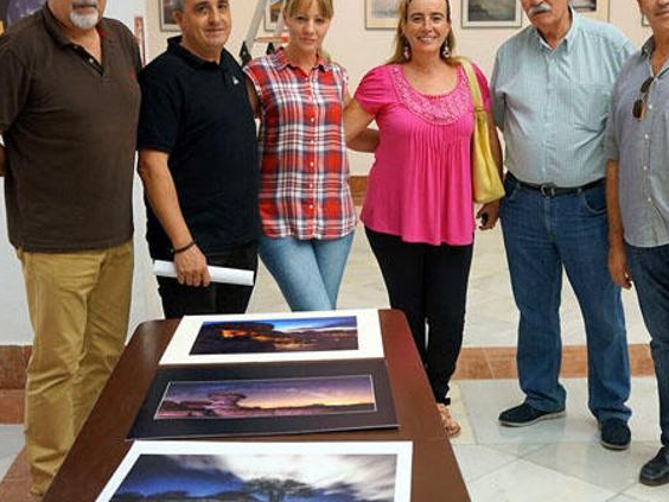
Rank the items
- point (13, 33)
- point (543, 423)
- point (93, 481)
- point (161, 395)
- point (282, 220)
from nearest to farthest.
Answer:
point (93, 481)
point (161, 395)
point (13, 33)
point (282, 220)
point (543, 423)

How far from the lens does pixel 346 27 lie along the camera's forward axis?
9110 millimetres

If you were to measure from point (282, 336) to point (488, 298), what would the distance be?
157 inches

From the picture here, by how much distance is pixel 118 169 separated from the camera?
9.36 ft

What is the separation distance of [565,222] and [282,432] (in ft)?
6.45

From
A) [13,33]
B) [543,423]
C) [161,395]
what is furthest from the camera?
[543,423]

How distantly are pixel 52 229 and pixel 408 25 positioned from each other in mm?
1355

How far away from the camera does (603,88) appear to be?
322cm

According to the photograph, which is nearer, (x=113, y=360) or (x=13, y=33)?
(x=13, y=33)

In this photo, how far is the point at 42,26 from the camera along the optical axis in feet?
8.86

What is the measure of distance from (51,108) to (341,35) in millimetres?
6713

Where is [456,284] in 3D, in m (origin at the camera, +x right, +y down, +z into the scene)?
(0.45, 0.12, 3.43)

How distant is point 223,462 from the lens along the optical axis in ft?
5.08

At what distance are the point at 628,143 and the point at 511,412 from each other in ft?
4.44

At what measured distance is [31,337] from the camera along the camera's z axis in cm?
419

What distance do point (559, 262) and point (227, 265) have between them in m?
1.31

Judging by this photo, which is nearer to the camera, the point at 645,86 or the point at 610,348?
the point at 645,86

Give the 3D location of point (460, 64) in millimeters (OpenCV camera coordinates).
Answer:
(454, -669, 3342)

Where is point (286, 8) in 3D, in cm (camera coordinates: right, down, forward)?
(-16, -78, 304)

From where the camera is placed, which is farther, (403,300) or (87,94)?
(403,300)

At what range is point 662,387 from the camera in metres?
3.27

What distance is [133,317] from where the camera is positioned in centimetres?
422

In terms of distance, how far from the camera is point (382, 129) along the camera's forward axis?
3.30 meters
